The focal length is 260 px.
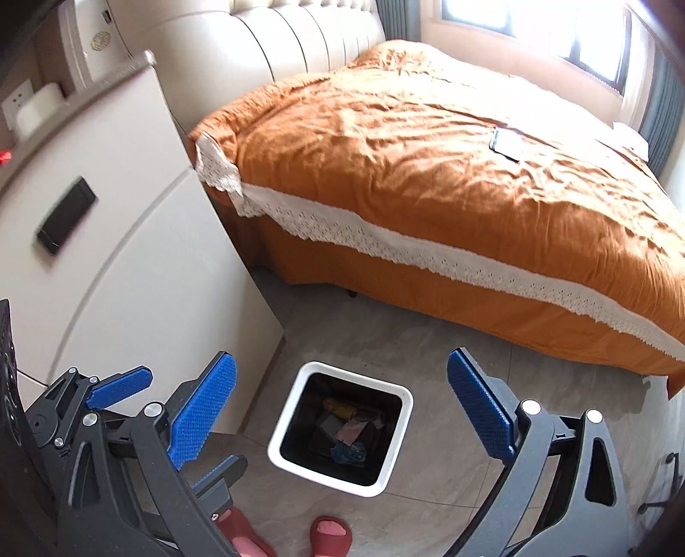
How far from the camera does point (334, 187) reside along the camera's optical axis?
1.450 feet

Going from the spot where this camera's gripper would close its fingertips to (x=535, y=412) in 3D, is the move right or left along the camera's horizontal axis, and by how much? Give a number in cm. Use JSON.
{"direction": "right", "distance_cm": 6.1}

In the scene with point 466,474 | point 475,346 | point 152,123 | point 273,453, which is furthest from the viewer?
point 475,346

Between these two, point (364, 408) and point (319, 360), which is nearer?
point (364, 408)

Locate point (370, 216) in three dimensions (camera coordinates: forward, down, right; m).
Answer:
(0.452, -0.114, 0.052)

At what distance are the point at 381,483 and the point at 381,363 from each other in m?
0.422

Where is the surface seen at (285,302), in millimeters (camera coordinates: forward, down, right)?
(874, 71, -188)

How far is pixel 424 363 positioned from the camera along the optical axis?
73.1 centimetres

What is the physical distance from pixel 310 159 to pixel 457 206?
0.273 meters

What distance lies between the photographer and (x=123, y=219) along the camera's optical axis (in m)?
0.205

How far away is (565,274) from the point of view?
0.357 meters

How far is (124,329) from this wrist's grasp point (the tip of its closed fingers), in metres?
0.287

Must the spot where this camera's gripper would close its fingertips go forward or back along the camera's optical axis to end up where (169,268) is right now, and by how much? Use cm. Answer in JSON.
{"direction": "forward", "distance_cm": 16.5}

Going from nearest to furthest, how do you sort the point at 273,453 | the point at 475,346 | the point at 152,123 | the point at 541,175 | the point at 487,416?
the point at 487,416 < the point at 152,123 < the point at 273,453 < the point at 541,175 < the point at 475,346

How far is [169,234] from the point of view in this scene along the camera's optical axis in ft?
0.919

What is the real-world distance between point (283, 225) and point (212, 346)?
0.271 meters

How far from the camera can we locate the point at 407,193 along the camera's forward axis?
1.369 ft

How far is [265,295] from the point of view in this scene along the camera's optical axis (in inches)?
35.23

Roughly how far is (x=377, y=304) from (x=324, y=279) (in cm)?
22.7

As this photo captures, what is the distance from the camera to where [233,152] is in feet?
1.556

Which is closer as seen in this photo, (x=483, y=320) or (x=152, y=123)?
(x=152, y=123)

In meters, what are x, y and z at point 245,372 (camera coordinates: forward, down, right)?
(0.562, 0.211, -0.223)

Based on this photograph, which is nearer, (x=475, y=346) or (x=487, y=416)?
(x=487, y=416)

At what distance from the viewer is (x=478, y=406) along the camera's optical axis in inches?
3.09

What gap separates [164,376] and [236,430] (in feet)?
1.148

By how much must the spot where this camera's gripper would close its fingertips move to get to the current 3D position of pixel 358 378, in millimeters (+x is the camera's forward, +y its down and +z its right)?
(312, 134, 30)

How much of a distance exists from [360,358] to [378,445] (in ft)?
0.885
